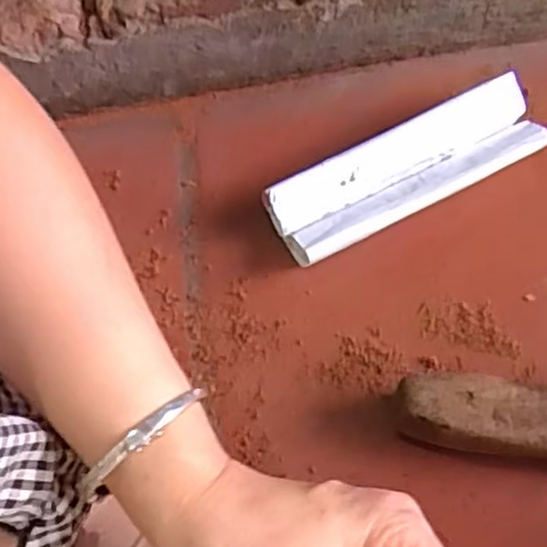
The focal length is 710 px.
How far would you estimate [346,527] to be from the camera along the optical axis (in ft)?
0.799

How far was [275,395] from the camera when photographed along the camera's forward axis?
482mm

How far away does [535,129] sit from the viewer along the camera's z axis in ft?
1.752

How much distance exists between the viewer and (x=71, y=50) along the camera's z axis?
528mm

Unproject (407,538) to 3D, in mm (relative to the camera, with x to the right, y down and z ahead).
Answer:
(48, 94, 244)

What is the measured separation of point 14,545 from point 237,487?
9.7cm

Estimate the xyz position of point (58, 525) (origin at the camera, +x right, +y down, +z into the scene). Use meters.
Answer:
(-0.084, 0.099, 0.278)

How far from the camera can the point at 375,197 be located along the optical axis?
51.3 cm

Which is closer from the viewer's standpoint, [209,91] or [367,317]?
[367,317]

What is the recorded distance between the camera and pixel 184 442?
25.2 cm

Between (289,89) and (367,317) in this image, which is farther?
(289,89)

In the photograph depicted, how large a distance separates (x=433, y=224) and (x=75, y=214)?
1.096 ft

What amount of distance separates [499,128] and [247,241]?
21.4 cm

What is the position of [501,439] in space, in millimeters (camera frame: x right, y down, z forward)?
(140, 101, 419)

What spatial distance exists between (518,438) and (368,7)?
0.338 meters

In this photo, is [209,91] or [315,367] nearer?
[315,367]

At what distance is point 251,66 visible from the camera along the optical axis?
57.6cm

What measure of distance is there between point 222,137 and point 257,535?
0.394 meters

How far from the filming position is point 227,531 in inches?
9.36

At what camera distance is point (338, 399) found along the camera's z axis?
0.476m

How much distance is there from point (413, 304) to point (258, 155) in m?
0.174
